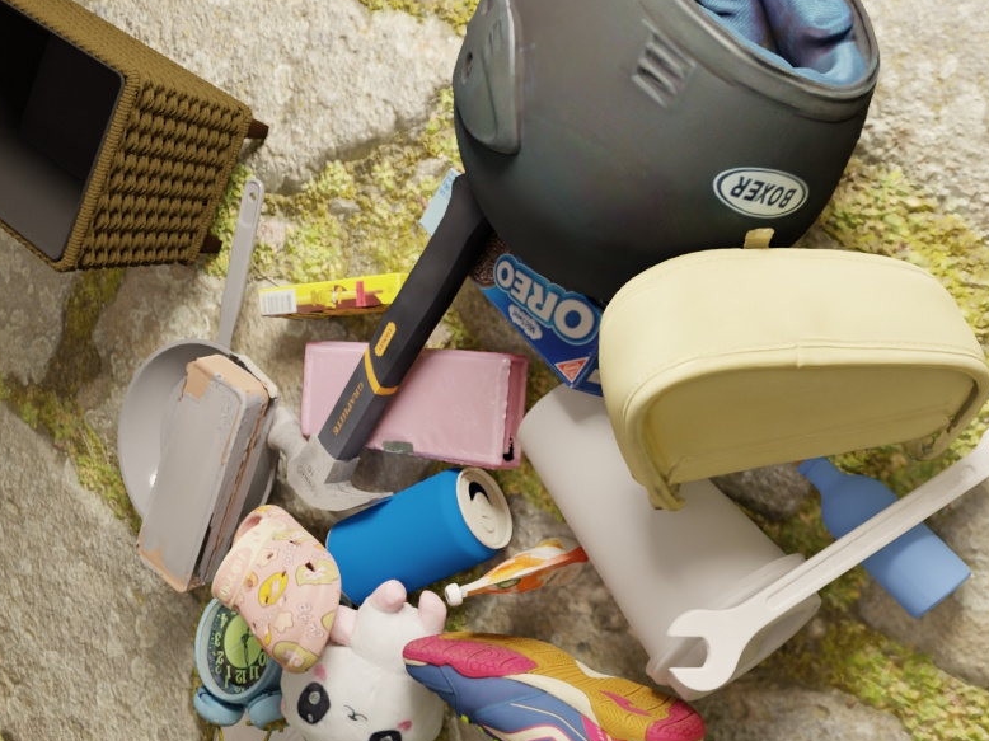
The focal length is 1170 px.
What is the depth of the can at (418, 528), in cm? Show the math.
Edges: (340, 573), (506, 498)
Actual size across the line of sight ≈ 14.9 cm
Apparent size = √((506 − 340)² + (573 − 498)²) = 182 px
Distance = focal length × actual size / apparent size = 1170 × 14.9 / 182 = 95.8 cm
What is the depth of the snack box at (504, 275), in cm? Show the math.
Edges: (429, 201), (602, 391)
Actual size across the line of sight ≈ 19.1 cm
Apparent size = √((602 − 429)² + (391 − 201)²) = 257 px
Distance = focal length × actual size / apparent size = 1170 × 19.1 / 257 = 87.0 cm
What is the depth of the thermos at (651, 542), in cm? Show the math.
Edges: (561, 386), (727, 681)
Actual size across the line of sight ≈ 24.0 cm
Apparent size = √((727 − 561)² + (681 − 386)²) = 338 px
Distance = focal length × actual size / apparent size = 1170 × 24.0 / 338 = 83.1 cm
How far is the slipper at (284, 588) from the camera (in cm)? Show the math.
Edges: (232, 543), (330, 635)
Actual size across the line of sight ≈ 11.0 cm
Apparent size = √((330 − 232)² + (635 − 543)²) = 134 px
Distance = focal length × actual size / apparent size = 1170 × 11.0 / 134 = 96.0 cm
